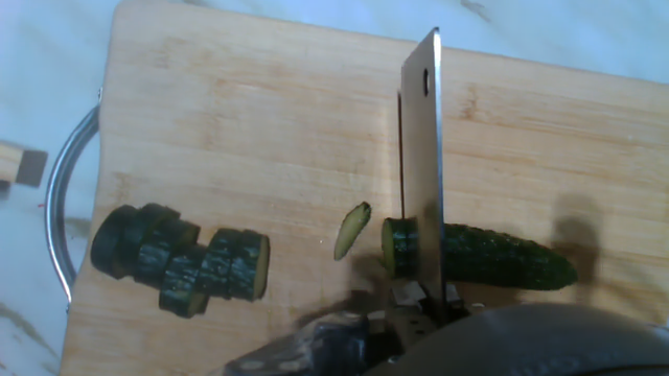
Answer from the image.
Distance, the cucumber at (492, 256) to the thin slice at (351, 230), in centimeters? About 7.7 centimeters
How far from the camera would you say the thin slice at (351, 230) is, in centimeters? About 26.3 centimeters
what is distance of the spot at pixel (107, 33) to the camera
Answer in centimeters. About 28.1 centimeters
